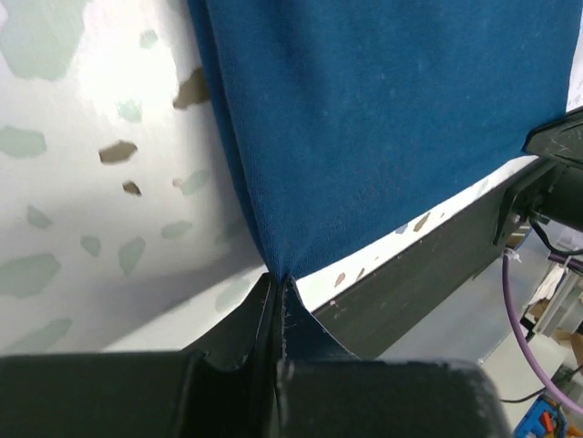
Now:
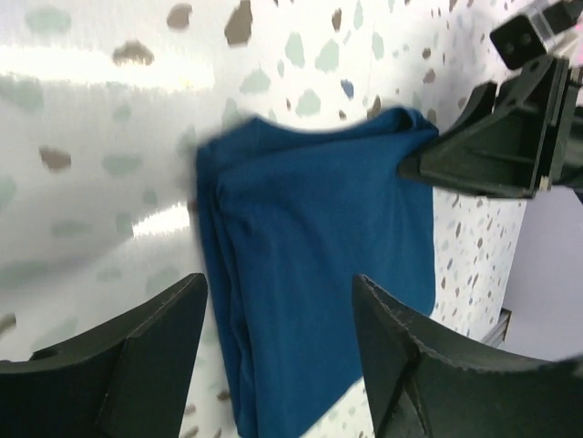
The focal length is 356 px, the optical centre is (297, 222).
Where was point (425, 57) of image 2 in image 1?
out of view
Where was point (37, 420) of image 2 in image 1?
on the gripper
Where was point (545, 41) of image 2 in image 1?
out of view
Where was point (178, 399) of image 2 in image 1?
on the gripper
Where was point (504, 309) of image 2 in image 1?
out of view
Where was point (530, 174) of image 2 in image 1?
out of view
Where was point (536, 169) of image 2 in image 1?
out of view
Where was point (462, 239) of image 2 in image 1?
out of view
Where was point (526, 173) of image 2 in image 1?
out of view
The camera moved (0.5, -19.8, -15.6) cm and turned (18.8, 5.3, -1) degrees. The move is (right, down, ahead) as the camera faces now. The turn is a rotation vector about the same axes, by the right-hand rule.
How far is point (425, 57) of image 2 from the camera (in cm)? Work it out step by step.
In image 1: out of view, so can't triangulate
Depth ≈ 29.6 cm
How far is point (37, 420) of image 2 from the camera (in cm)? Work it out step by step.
In image 1: it moves with the camera, so can't triangulate
Depth ≈ 5.4 cm
